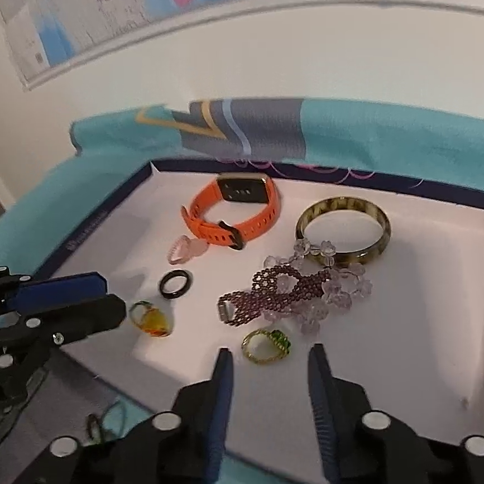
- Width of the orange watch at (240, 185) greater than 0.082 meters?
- No.
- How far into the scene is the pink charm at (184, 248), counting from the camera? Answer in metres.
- 0.231 meters.
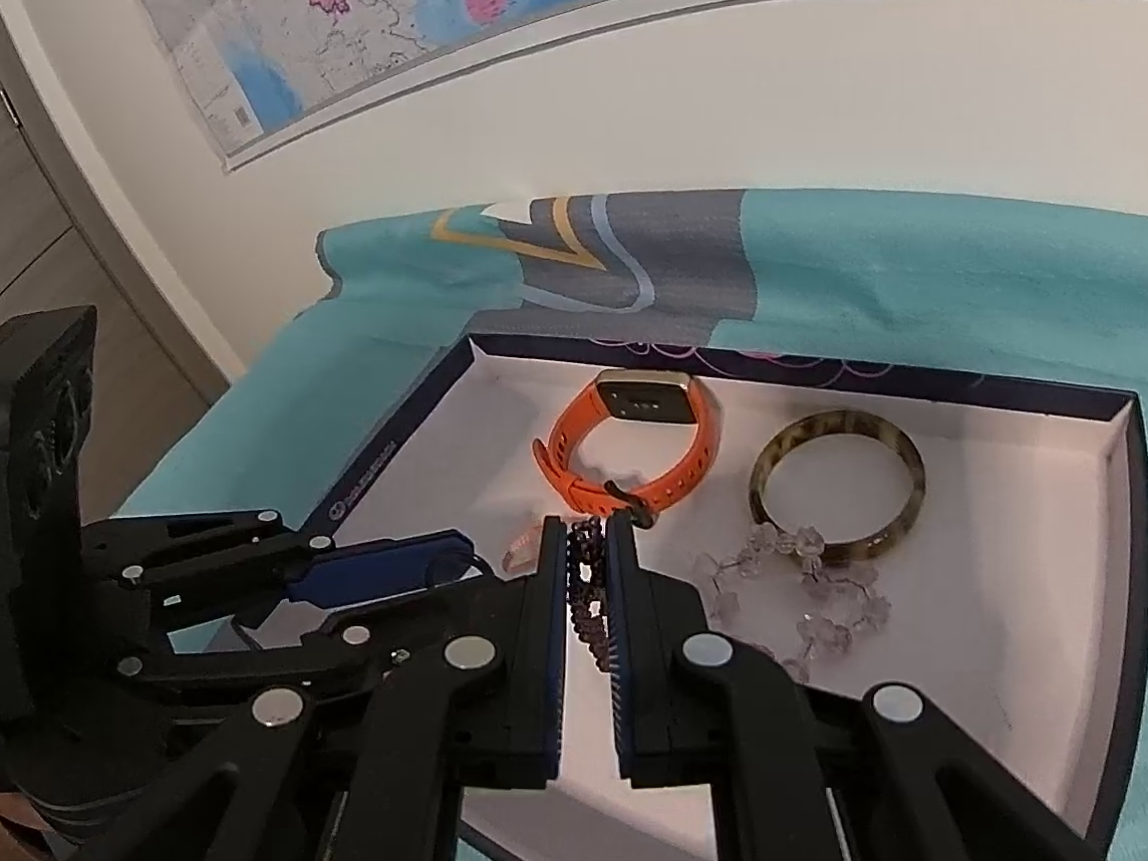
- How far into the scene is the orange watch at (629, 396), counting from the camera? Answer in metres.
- 0.249 meters.
